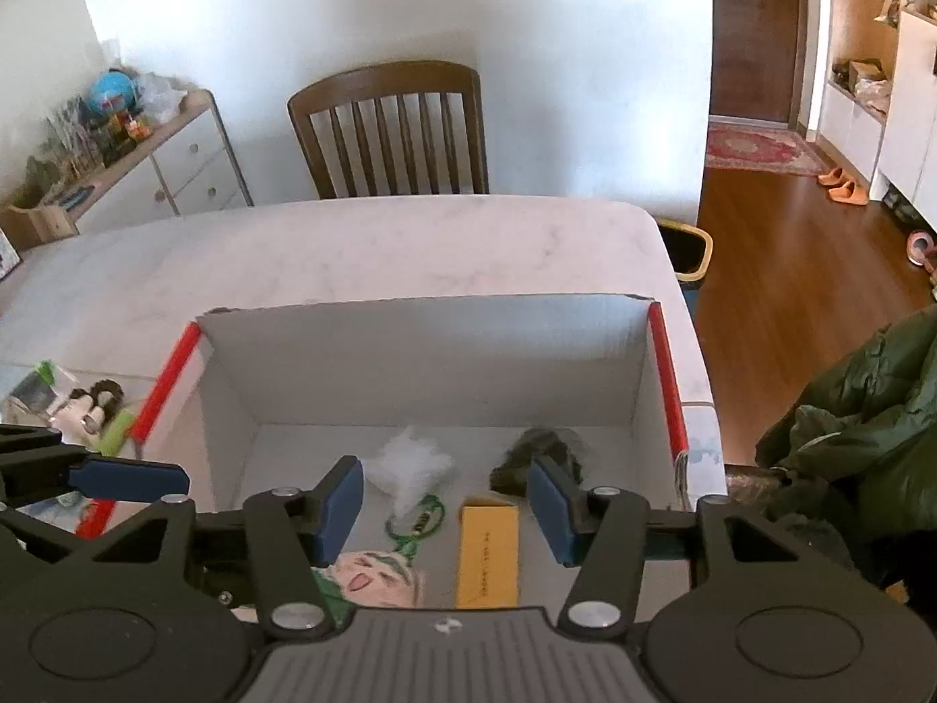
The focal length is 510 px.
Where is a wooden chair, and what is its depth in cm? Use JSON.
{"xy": [391, 133], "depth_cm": 112.8}
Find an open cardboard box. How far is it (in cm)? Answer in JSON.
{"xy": [425, 349], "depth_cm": 29.4}
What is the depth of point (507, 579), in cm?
23.2
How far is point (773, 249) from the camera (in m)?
1.562
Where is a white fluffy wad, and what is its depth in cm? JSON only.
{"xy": [415, 467], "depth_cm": 30.0}
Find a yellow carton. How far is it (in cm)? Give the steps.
Position in the image: (489, 555)
Endpoints: (457, 550), (519, 552)
Size in pixels = √((519 − 457)² + (552 − 550)²) = 62 px
Real size ≈ 3.2 cm
Depth = focal length × real size ÷ size in pixels = 510 × 3.2 ÷ 62 = 26.3 cm
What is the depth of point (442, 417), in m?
0.335
